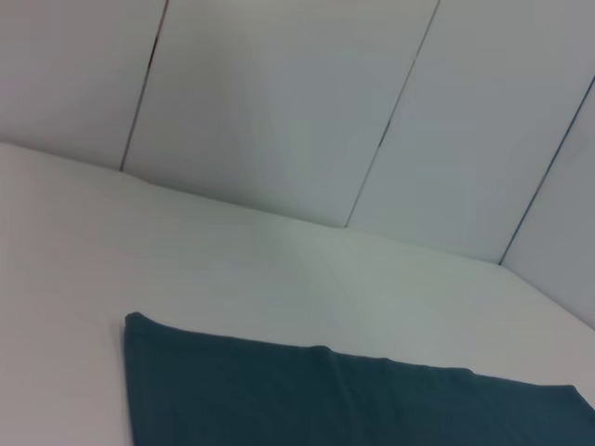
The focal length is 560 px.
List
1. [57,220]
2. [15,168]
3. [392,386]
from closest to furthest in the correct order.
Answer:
[392,386], [57,220], [15,168]

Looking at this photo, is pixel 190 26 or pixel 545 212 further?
pixel 545 212

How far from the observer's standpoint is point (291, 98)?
0.87 meters

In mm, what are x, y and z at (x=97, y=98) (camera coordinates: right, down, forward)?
(-267, -178, 784)

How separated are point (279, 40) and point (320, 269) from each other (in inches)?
13.49

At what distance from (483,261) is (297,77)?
0.56m

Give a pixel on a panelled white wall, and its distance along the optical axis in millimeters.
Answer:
[297, 102], 879 millimeters

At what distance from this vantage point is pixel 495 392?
0.61 metres

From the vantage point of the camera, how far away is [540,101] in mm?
1052

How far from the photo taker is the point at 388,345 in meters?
0.62

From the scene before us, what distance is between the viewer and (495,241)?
115.7cm

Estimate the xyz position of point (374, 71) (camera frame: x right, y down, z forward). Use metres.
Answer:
(0.131, -0.248, 0.902)

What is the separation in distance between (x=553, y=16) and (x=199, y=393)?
90.9 cm

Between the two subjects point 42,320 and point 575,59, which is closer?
point 42,320

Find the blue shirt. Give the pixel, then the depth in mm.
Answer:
(343, 400), 483 mm

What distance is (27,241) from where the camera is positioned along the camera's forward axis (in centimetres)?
54.4

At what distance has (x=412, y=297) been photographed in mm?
795

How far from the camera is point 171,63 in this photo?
31.28 inches

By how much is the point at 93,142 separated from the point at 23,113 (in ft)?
0.31
